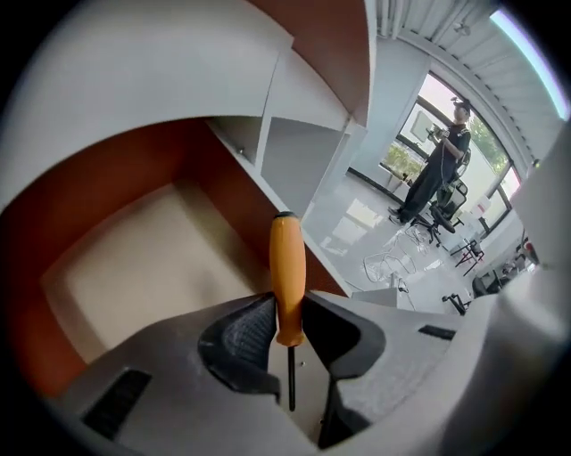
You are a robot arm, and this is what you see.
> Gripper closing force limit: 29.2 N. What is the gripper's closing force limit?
The gripper's closing force limit is 29.2 N.
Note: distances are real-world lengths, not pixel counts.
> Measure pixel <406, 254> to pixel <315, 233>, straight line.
3.8 ft
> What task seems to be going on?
The gripper seems to be moving a screwdriver into or out of an open drawer.
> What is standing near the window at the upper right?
A person in dark clothes
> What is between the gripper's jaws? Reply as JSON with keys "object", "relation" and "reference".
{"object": "screwdriver", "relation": "between", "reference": "gripper jaws"}
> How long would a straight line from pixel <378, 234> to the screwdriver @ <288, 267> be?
5.0 ft
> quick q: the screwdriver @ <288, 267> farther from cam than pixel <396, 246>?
no
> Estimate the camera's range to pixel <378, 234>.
4.1 ft
